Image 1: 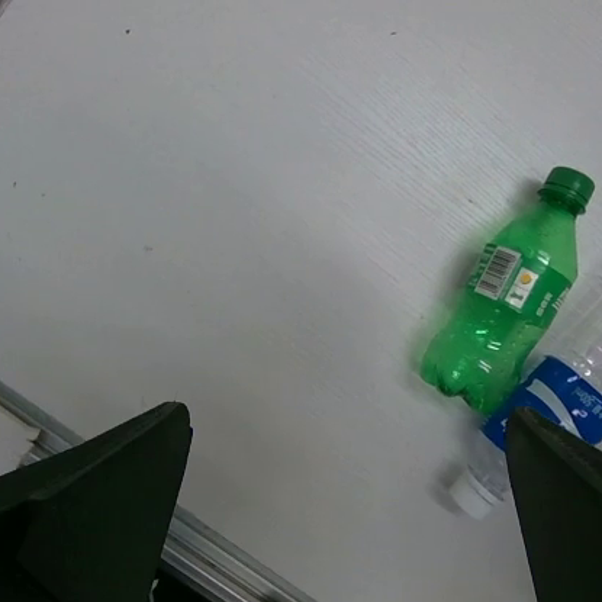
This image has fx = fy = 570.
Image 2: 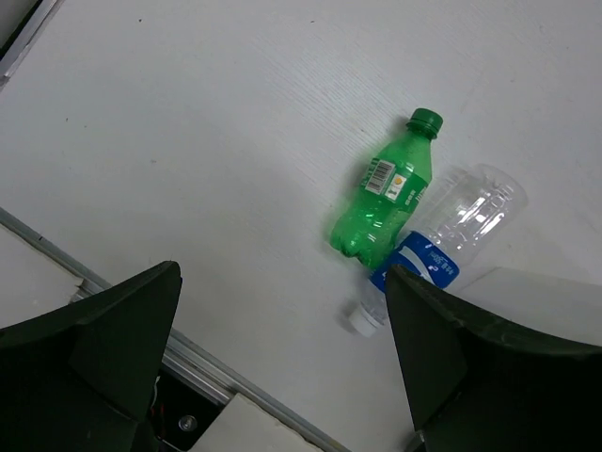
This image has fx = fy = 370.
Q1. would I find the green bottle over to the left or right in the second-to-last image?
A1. right

